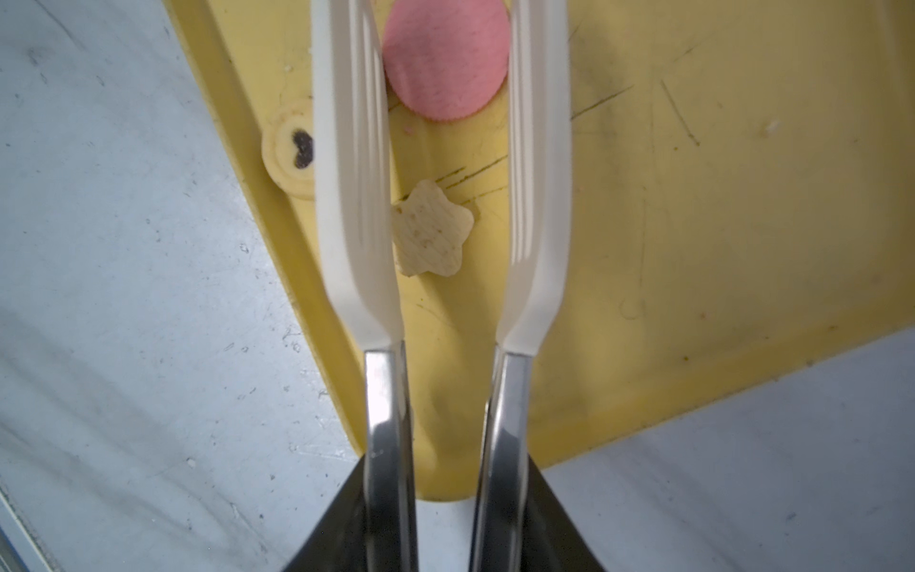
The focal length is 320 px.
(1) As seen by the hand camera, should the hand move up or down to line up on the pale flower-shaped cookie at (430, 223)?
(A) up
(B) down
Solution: (A)
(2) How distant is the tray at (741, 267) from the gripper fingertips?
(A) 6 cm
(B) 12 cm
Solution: (B)
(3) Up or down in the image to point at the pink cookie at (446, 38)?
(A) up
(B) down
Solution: (A)
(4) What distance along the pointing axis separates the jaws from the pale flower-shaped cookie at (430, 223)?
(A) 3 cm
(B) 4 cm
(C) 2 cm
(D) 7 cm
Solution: (B)
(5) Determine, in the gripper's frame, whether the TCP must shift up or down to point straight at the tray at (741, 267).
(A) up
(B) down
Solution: (A)
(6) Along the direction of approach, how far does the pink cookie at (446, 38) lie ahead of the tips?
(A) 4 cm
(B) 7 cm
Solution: (B)
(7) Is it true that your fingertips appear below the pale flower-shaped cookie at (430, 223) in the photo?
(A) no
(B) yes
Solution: (B)
